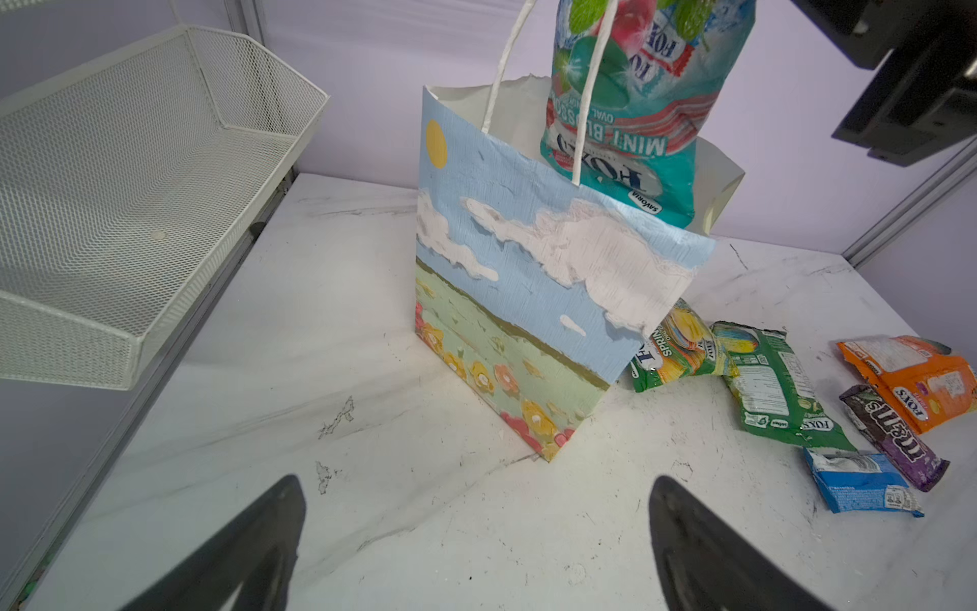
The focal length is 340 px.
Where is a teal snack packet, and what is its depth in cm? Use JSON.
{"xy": [634, 106], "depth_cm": 18.8}
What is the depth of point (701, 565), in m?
0.074
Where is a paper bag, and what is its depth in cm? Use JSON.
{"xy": [528, 296], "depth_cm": 25.4}
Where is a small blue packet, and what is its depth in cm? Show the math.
Location: (856, 487)
Edge pixels: (862, 510), (864, 452)
Size in the image = sqrt((864 - 862)**2 + (510 - 452)**2) = 58 px
Actual size ~ 6.6 cm
Depth = focal length * actual size / size in the image = 340 * 6.6 / 58 = 38.7 cm
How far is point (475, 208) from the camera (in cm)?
24.1
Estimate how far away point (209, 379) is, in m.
0.359
